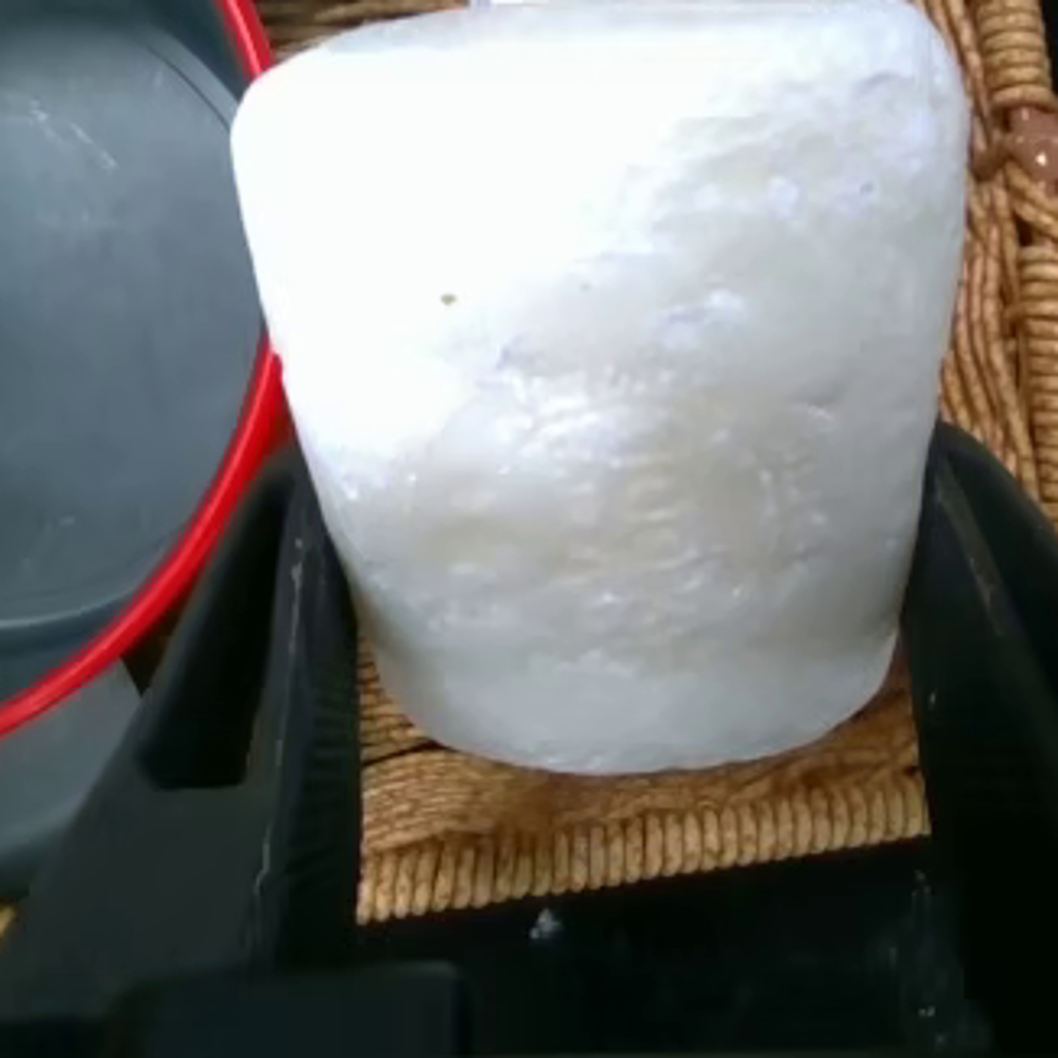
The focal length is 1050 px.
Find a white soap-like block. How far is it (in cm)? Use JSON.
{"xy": [602, 202], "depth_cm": 8.2}
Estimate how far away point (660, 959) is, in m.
0.215
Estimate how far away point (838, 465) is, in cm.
9.7
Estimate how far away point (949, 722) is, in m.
0.102
